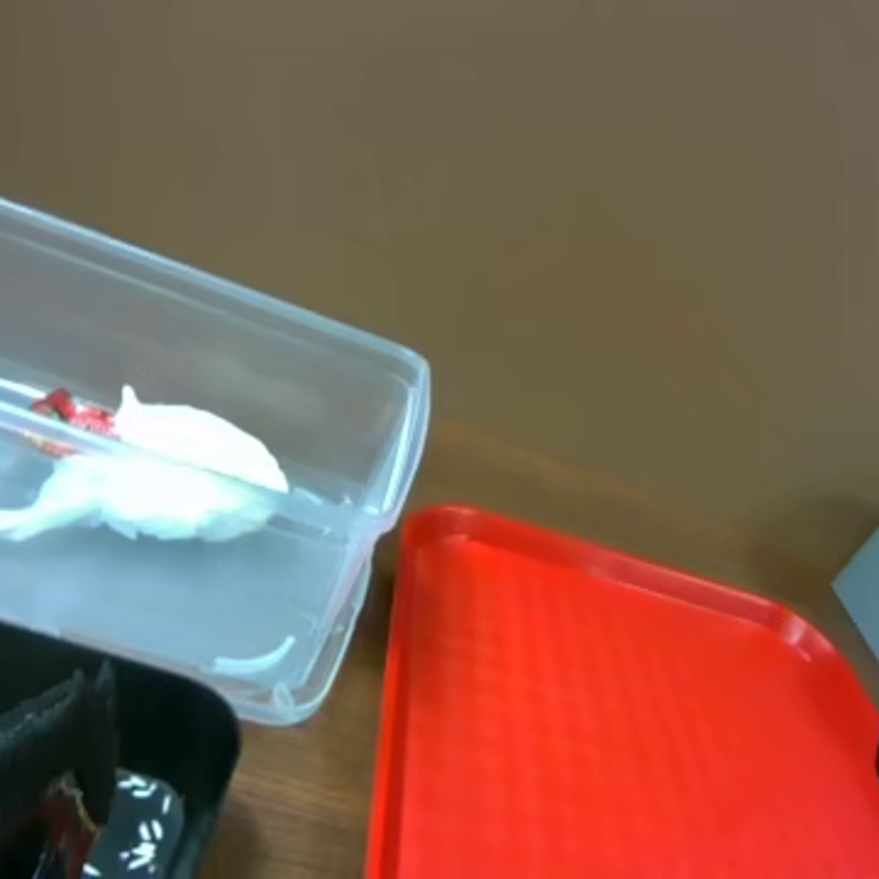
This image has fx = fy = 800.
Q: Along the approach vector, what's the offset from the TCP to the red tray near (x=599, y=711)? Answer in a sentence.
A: Depth-wise, along the approach, the red tray near (x=599, y=711) lies in front of the fingers by 8.9in.
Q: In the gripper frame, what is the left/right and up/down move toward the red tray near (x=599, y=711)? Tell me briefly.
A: It's 1.9in to the right and 8.8in down.
